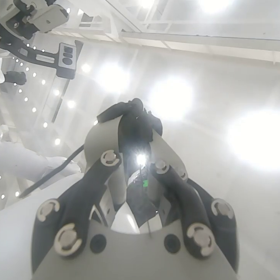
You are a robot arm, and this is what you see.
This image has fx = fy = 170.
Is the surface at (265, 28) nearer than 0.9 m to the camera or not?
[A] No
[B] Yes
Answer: A
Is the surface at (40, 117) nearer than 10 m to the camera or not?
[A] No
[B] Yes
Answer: B
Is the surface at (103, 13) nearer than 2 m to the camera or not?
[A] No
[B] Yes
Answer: A
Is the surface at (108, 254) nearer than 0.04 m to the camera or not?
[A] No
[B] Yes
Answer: A
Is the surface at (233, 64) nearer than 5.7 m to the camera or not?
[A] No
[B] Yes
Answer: B
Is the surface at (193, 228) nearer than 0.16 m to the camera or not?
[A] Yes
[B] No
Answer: A
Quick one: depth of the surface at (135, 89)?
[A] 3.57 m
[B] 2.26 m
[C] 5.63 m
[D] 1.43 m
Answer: A
